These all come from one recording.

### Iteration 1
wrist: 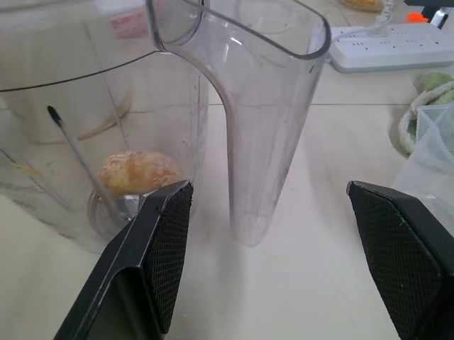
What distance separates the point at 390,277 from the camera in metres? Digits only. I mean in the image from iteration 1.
0.073

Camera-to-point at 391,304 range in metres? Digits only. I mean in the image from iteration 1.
0.073


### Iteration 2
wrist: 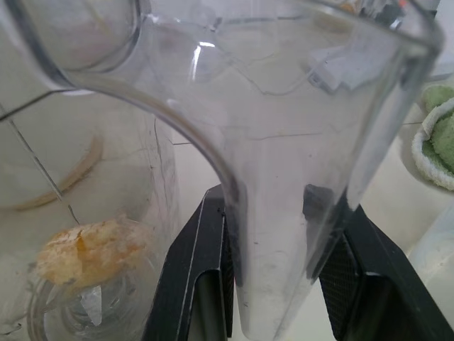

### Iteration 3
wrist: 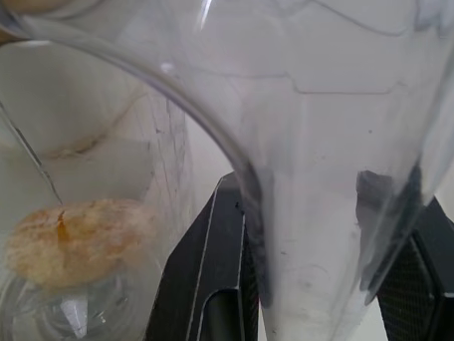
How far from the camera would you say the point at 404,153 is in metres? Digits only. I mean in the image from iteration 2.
0.266

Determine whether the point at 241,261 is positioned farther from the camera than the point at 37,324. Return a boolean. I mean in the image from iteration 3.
False

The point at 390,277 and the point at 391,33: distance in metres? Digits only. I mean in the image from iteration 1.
0.465

